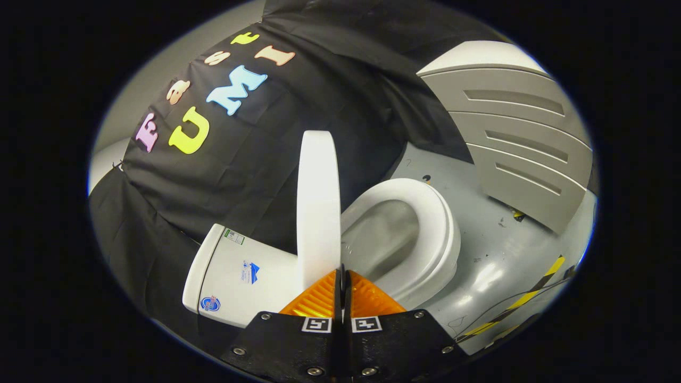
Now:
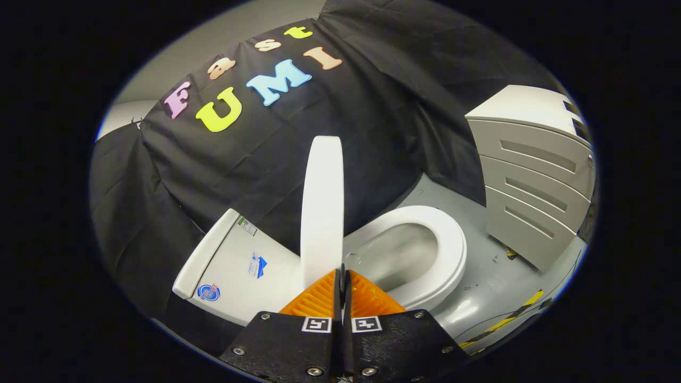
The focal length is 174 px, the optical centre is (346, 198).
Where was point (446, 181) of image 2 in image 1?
[432, 145]
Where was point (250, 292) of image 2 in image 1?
[247, 297]
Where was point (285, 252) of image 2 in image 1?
[279, 254]
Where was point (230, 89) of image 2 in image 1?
[192, 109]
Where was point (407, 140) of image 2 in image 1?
[382, 113]
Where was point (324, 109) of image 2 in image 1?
[288, 104]
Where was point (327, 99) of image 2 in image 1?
[289, 93]
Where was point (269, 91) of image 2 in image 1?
[230, 101]
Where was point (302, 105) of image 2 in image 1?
[265, 105]
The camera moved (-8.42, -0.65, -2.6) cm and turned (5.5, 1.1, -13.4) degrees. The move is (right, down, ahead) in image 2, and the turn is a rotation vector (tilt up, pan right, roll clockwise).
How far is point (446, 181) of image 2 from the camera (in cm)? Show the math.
Match in image 1: (432, 145)
Lens distortion: too large to triangulate
Estimated depth ≈ 106.4 cm
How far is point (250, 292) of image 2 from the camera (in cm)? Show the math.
Match in image 1: (247, 297)
Lens distortion: too large to triangulate
Estimated depth ≈ 30.1 cm
